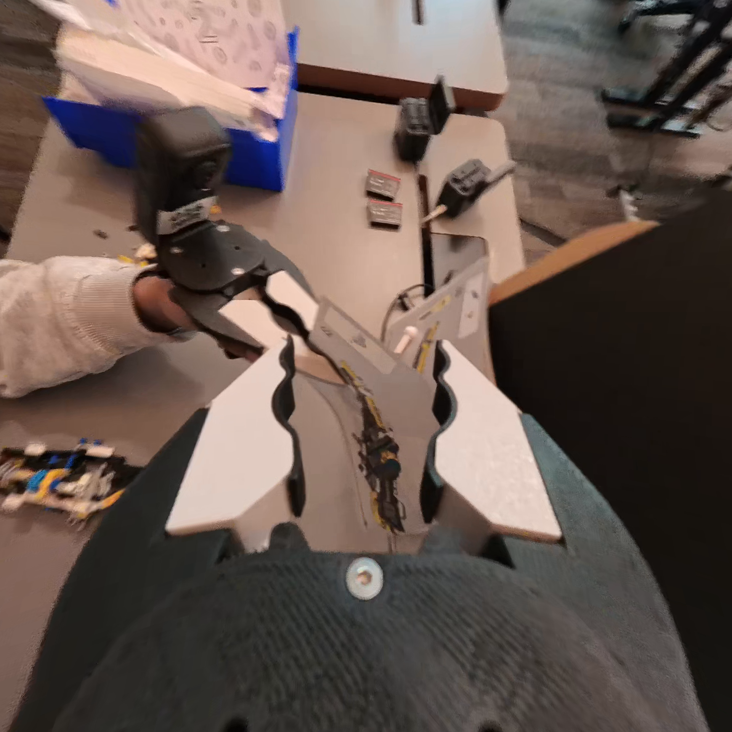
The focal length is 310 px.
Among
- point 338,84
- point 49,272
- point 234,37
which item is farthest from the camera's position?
point 338,84

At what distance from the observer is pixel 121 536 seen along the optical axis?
2.32 inches

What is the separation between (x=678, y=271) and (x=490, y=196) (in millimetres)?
500

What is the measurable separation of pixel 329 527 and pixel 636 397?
1.146 feet

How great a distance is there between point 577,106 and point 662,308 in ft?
7.61

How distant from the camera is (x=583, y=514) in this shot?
0.208 feet

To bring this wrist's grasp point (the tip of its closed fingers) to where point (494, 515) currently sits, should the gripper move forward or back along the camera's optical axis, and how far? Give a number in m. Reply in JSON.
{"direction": "back", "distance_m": 0.090}

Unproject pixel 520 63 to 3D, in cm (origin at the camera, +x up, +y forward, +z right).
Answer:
(169.1, 171.4, 86.1)

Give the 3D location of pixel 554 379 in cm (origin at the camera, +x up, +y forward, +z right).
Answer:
(-0.7, 16.6, 10.2)

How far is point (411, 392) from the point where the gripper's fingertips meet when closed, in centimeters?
5.3

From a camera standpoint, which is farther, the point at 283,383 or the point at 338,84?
the point at 338,84

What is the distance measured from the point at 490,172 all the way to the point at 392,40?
1.150ft

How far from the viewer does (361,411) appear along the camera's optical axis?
21.7cm

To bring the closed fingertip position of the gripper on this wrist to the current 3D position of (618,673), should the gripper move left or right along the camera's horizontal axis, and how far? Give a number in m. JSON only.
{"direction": "right", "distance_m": 0.033}

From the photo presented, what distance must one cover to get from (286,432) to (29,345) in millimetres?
369

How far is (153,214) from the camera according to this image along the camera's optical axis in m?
0.19

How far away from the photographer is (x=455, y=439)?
0.08 meters

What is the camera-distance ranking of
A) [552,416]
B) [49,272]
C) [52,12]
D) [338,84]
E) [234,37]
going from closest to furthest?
[552,416], [49,272], [52,12], [234,37], [338,84]

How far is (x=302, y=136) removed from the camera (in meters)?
0.53

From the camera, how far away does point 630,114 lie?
1724 mm

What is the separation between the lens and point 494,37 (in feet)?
2.03

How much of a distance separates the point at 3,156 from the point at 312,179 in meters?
1.57

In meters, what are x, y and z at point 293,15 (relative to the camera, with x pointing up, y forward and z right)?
(0.641, 0.562, -0.132)

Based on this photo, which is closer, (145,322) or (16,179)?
(145,322)

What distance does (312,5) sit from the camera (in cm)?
57.3

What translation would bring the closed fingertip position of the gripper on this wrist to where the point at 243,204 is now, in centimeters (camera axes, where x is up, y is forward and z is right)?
(23.9, 32.9, -19.1)

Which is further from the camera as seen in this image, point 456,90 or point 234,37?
point 456,90
